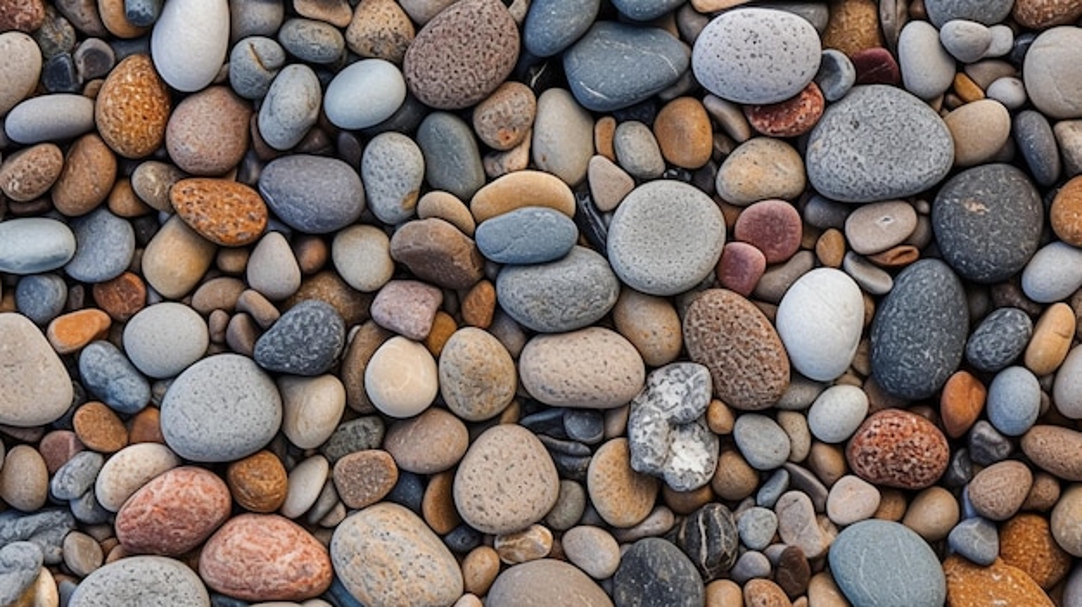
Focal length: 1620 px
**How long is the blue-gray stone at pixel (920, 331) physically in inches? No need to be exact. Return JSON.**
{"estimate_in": 2}

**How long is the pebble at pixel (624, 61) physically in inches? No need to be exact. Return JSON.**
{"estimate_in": 2}

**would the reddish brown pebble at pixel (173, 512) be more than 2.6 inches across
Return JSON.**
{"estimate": false}

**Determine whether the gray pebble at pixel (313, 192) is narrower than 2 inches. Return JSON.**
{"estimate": true}

